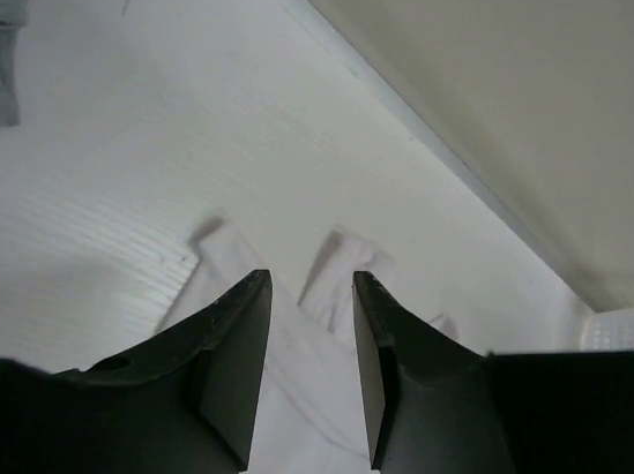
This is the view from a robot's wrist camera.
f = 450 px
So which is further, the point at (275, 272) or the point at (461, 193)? The point at (461, 193).
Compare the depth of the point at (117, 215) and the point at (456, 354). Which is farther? The point at (117, 215).
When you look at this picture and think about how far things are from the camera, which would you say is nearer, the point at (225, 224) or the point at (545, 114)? The point at (225, 224).
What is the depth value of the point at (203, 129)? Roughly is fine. 25 cm.
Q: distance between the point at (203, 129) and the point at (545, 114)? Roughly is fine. 27 cm.
